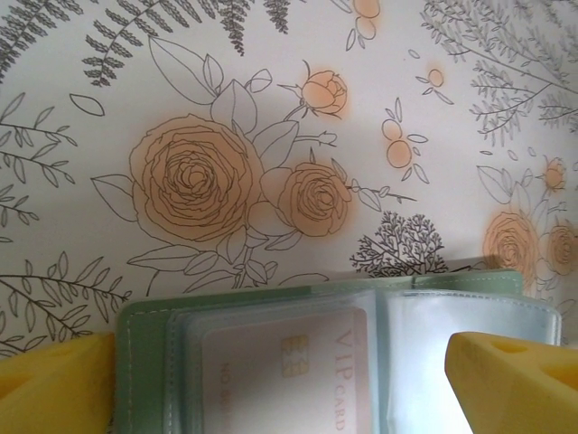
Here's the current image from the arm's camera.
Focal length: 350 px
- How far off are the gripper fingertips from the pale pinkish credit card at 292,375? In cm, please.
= 1.3
